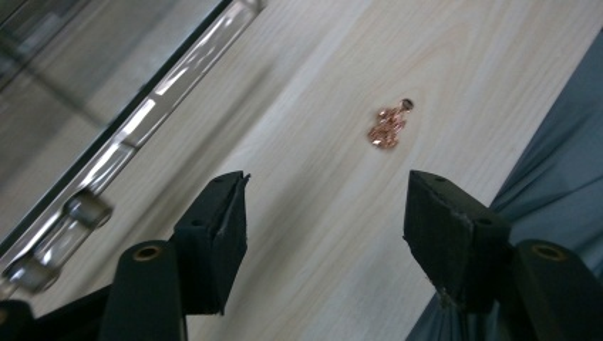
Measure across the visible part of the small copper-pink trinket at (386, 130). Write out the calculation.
Real size ≈ 2.8 cm
Edges: (378, 147), (401, 100)
Size in pixels = √((401 − 378)² + (147 − 100)²) = 52 px
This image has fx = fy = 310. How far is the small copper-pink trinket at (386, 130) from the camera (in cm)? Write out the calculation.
Distance = focal length × real size / size in pixels = 310 × 2.8 / 52 = 16.7 cm
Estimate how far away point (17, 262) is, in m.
0.090
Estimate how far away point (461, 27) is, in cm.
16.8
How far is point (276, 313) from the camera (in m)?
0.144
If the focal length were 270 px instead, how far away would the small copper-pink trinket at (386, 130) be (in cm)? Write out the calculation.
Distance = focal length × real size / size in pixels = 270 × 2.8 / 52 = 14.5 cm
